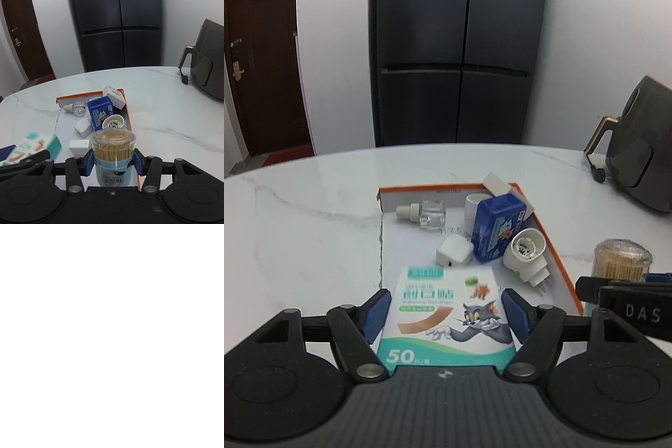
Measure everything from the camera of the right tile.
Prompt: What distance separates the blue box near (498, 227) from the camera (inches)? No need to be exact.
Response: 12 in

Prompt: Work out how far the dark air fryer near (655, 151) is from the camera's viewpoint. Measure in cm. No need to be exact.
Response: 41 cm

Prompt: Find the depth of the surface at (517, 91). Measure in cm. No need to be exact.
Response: 125 cm

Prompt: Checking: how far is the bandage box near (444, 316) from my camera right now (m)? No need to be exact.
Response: 0.12 m

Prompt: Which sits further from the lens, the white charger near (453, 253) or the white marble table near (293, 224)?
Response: the white marble table

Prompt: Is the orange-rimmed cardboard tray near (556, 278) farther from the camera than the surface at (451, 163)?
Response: no

